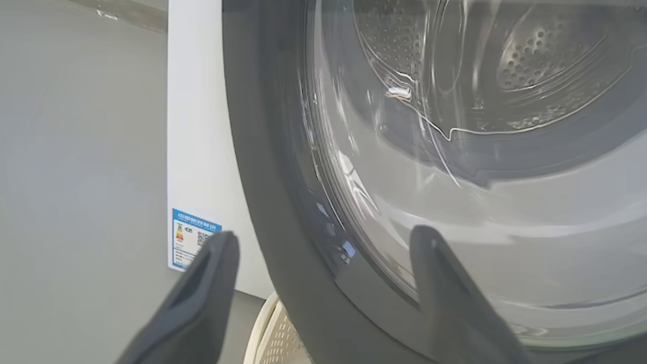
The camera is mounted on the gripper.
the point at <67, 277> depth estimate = 58.6 centimetres
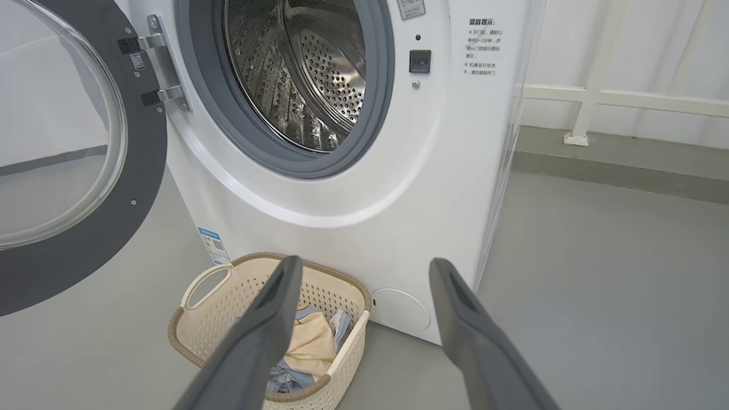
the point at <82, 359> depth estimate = 56.1 centimetres
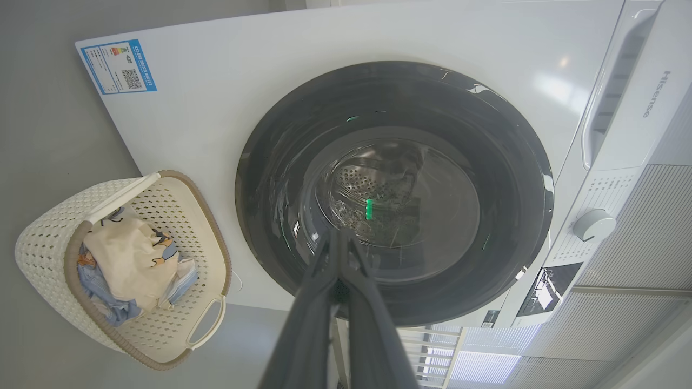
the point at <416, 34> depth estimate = 29.4 centimetres
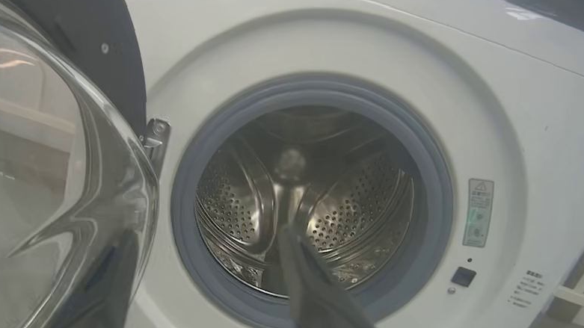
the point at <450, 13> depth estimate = 38.3 centimetres
